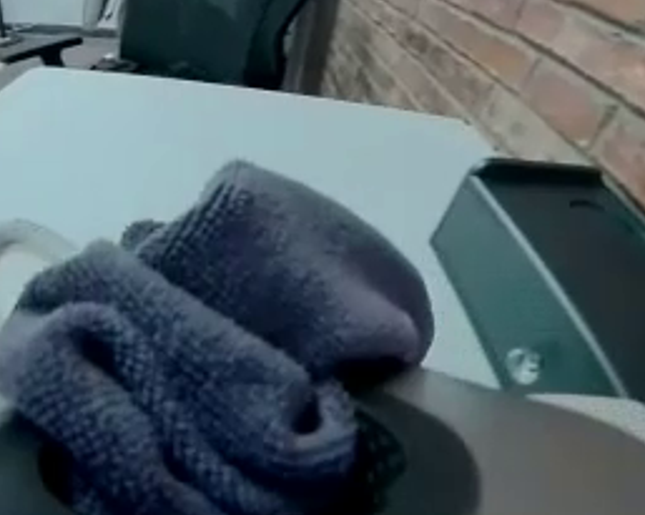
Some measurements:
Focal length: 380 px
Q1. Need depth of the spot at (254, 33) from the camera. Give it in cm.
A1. 78.4 cm

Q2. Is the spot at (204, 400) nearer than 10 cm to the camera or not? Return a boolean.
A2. true

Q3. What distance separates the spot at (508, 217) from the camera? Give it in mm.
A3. 230 mm

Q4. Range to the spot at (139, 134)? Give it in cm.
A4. 31.6 cm

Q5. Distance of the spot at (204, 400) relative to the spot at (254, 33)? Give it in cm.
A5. 91.0 cm

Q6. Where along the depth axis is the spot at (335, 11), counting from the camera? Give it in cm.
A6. 122.6 cm

